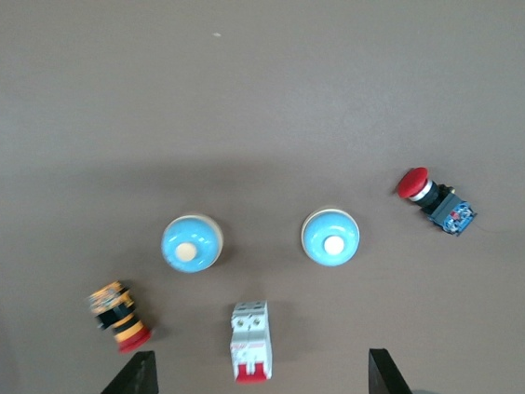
Where along the depth axis is the bells at (331, 237), counting from the camera in centimetres? Round it. 37 cm
Operator here: in the gripper camera, should I jog up or down to aim at the bells at (331, 237)? up
L/R offset to the bells at (331, 237) from the tips in centimetres? Round it. right 6 cm
